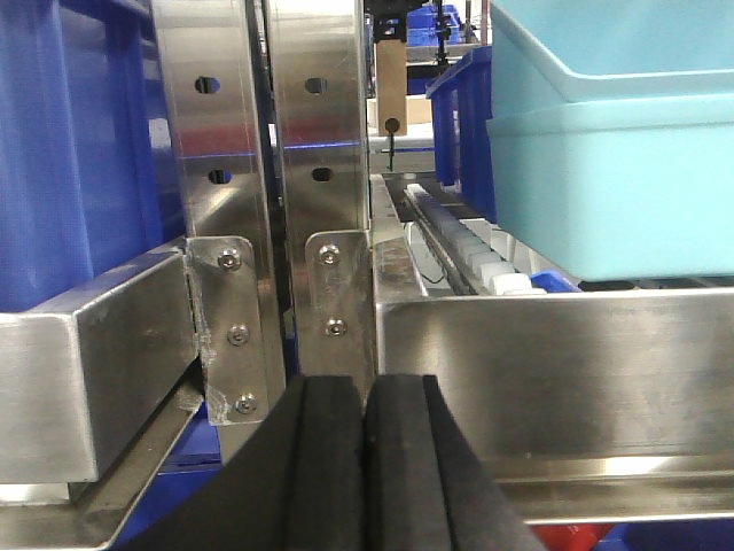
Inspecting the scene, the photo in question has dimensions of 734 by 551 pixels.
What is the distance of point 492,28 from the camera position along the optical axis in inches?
18.81

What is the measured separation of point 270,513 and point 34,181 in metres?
0.223

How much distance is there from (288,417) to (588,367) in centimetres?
17.0

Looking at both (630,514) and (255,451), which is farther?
(630,514)

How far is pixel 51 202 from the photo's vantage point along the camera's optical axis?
0.254 m

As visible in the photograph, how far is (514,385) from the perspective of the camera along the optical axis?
230 mm

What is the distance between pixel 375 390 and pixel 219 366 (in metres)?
0.275

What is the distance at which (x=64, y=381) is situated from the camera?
8.59 inches

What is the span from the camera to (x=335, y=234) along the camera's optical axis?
33.6cm

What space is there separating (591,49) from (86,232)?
45.9 cm

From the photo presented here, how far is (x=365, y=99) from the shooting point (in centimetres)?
31.6

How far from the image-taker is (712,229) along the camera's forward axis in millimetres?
323

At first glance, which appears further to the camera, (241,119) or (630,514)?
(241,119)

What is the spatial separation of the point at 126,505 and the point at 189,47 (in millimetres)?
224

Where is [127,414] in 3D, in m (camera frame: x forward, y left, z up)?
(0.256, 0.102, -0.074)

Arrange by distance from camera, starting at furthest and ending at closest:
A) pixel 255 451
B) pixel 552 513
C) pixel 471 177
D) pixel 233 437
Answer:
pixel 471 177 > pixel 233 437 > pixel 552 513 > pixel 255 451

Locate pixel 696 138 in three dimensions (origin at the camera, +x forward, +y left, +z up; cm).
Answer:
(31.0, -18.6, 6.1)

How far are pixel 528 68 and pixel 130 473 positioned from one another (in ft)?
1.121

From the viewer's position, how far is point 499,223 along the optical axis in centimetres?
53.9

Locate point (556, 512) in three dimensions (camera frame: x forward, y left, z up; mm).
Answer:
(241, -85, -110)

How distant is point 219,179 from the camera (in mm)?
323

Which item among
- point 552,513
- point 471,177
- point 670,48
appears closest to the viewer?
point 552,513

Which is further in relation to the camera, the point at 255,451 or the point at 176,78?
the point at 176,78
